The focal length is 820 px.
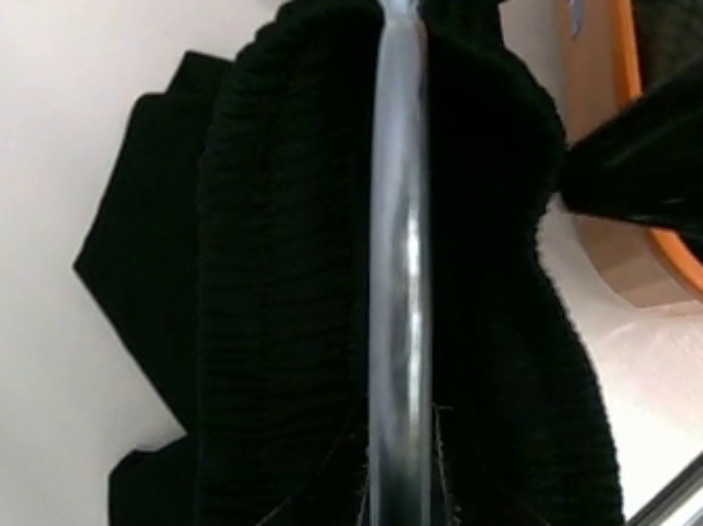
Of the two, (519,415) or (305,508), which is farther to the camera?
(519,415)

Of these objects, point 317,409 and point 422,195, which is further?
point 317,409

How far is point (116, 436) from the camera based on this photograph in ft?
1.55

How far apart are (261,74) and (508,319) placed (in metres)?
0.07

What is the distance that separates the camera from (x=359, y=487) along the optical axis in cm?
9.8

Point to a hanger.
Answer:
(399, 202)

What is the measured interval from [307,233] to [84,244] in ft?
1.14

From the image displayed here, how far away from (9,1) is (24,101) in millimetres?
63

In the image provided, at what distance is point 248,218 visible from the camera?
0.572ft

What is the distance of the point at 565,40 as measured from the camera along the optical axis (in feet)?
1.55

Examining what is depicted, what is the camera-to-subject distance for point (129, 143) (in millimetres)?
495

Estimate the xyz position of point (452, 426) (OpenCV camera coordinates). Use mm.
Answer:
(16, 25, 124)

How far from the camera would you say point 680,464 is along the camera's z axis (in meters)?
0.46

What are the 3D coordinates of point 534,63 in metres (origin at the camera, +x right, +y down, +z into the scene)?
(0.112, -0.122, 0.501)

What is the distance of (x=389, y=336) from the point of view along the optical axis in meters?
0.12

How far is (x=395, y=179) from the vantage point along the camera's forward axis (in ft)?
0.39

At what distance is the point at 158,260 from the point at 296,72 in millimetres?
342
